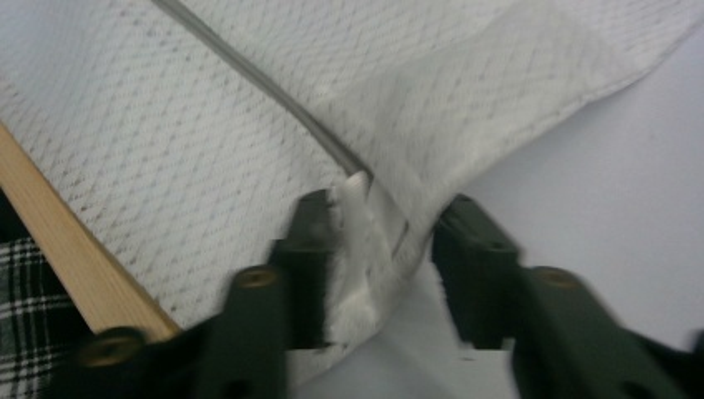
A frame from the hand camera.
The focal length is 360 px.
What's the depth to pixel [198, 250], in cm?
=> Roughly 12.9 centimeters
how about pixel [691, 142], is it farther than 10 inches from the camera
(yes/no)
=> No
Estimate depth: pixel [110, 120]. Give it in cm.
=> Roughly 15.8 centimeters
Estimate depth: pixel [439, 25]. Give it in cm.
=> Roughly 17.0 centimeters
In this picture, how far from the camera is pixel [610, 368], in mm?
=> Roughly 50 millimeters
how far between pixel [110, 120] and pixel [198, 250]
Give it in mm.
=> Roughly 80 millimeters
